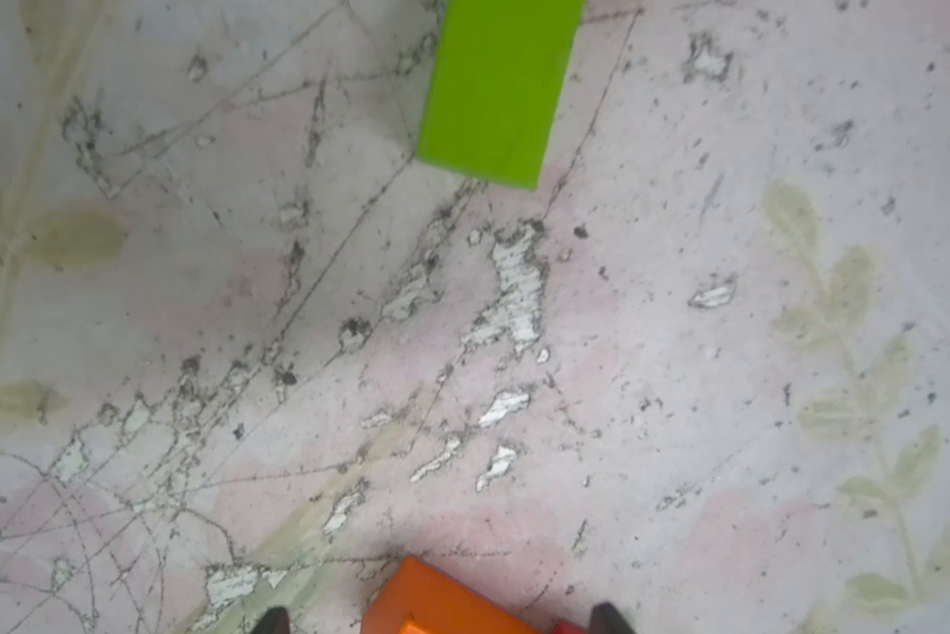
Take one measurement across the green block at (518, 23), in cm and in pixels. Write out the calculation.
True span ≈ 2.8 cm
Edges: (447, 8), (573, 36)
Apparent span = sqrt((573 - 447)^2 + (36 - 8)^2) = 129 px
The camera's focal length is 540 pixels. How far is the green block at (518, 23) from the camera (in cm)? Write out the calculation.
Distance = focal length * true span / apparent span = 540 * 2.8 / 129 = 11.7 cm
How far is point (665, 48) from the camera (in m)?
0.15
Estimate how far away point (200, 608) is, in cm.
18.0
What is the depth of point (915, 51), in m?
0.15
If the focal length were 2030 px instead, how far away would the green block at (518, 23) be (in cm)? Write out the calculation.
Distance = focal length * true span / apparent span = 2030 * 2.8 / 129 = 44.1 cm
